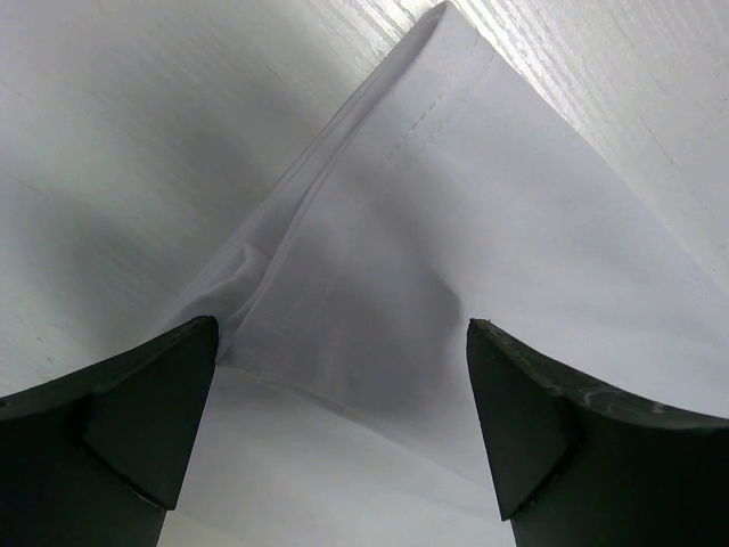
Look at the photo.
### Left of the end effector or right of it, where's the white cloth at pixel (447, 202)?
The white cloth? right.

